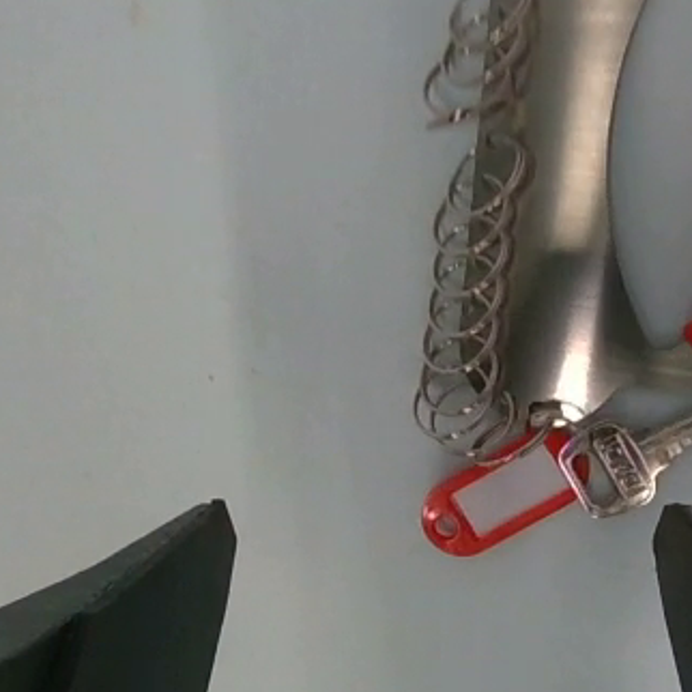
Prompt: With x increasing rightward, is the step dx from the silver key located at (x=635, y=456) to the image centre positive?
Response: no

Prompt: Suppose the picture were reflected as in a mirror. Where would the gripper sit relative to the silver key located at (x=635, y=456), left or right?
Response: right

